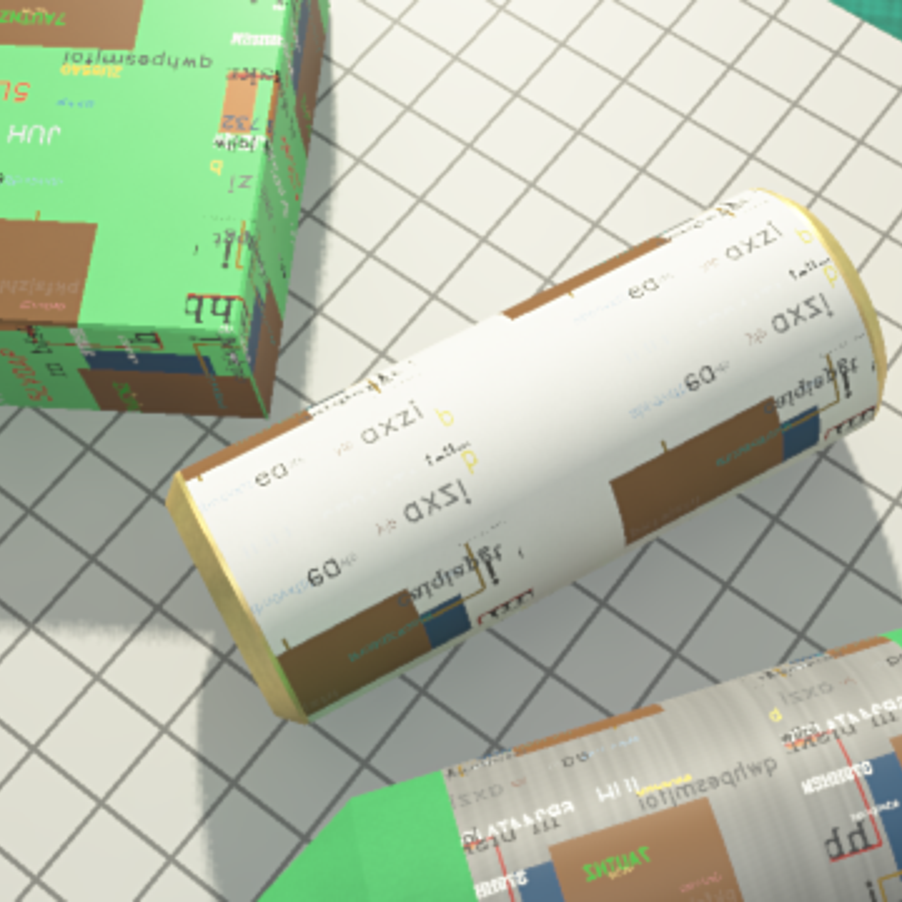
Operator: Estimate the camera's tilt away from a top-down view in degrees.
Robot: 25
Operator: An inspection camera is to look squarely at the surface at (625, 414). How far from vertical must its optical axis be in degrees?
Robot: 27
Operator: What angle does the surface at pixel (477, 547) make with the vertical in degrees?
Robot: 42
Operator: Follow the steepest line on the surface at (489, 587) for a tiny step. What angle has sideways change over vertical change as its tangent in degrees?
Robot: 21
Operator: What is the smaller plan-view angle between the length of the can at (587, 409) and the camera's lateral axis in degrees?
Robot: 28
